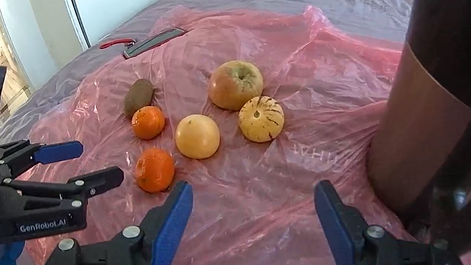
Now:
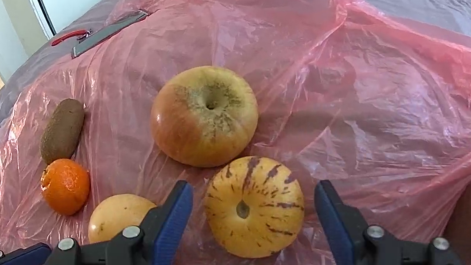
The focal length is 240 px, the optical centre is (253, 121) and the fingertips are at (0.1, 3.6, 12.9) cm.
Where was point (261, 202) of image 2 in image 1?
[264, 109]
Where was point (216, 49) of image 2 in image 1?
[240, 55]
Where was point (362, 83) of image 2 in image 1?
[318, 71]
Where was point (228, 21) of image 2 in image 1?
[246, 39]
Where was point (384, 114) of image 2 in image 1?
[328, 84]
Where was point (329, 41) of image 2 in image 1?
[304, 51]
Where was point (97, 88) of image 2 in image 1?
[163, 73]
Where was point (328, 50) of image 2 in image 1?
[303, 56]
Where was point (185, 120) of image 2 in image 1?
[230, 81]
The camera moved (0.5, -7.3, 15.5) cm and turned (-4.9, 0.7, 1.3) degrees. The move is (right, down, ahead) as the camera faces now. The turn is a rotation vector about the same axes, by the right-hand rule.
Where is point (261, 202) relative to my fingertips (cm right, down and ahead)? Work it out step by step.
Match in image 1: (264, 109)
Lens distortion: small
Corrected for the turn = (264, 109) rotated by (4.9, -0.7, -1.3) degrees = (261, 88)
Disparity in y = 88 − 202 = -114 px
Pixels from centre = 88 − 121 = -33 px
Depth = (focal length × move down − pixels from centre × move ahead) ÷ disparity = (240 × (-7.3) − (-33) × 15.5) ÷ (-114) = (-1752 − (-511.5)) ÷ (-114) = -1240.5 ÷ (-114) = 10.9 cm
Right of the camera = (x − centre x) × depth ÷ focal length = (261 − 253) × 10.9 ÷ 240 = 0.4 cm
Down from the camera = (y − centre y) × depth ÷ focal length = (202 − 121) × 10.9 ÷ 240 = 3.7 cm
Offset = (right, down, depth) − fingertips = (0.4, 3.7, 10.9) − (0.1, 3.6, 12.9) = (0.3, 0.1, -2.0) cm
Between the fingers? yes
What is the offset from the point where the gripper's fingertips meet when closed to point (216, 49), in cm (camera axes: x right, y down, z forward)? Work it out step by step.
Match in image 1: (240, 55)
Lens distortion: small
Corrected for the turn = (240, 55) rotated by (4.9, -0.7, -1.3) degrees = (235, 33)
Disparity in x = 235 − 216 = 19 px
Pixels from centre = 235 − 253 = -18 px
Depth = (focal length × move right − pixels from centre × move ahead) ÷ disparity = (240 × 0.5 − (-18) × 15.5) ÷ 19 = (120 − (-279)) ÷ 19 = 399 ÷ 19 = 21.0 cm
Right of the camera ≈ -3.3 cm
Down from the camera ≈ -6.6 cm
Offset = (right, down, depth) − fingertips = (-3.3, -6.6, 21.0) − (0.1, 3.6, 12.9) = (-3.4, -10.2, 8.1) cm
Between the fingers? no
